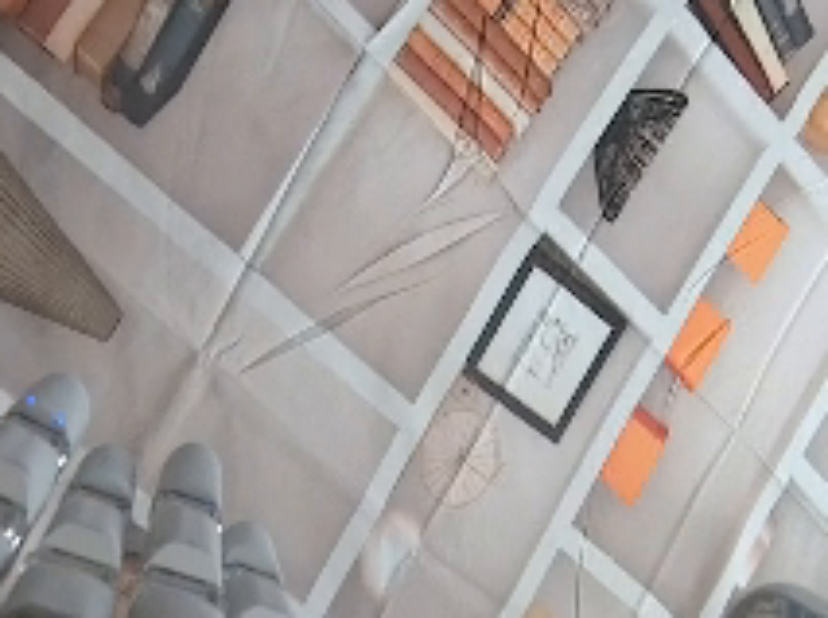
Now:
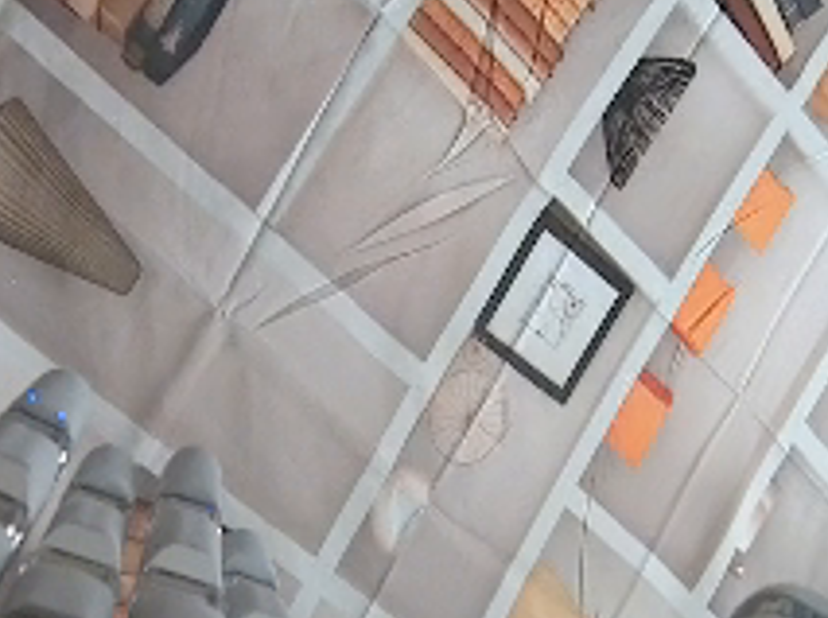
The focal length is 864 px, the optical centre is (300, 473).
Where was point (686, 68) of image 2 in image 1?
[677, 99]
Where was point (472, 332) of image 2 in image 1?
[462, 371]
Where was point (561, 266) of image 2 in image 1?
[553, 301]
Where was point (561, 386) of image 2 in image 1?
[554, 424]
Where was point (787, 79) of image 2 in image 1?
[780, 109]
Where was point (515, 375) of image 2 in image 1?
[506, 414]
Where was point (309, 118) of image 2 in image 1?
[293, 157]
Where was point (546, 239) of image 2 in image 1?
[536, 274]
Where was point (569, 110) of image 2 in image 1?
[558, 144]
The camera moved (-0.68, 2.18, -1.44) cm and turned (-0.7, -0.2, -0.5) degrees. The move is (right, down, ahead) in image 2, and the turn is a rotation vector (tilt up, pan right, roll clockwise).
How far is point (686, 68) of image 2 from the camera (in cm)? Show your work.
Match in image 1: (677, 99)
Lens distortion: small, but non-square pixels can throw off triangulation
Depth ≈ 67.3 cm
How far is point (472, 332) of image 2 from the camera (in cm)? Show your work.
Match in image 1: (462, 371)
Lens distortion: small, but non-square pixels can throw off triangulation
Depth ≈ 63.0 cm
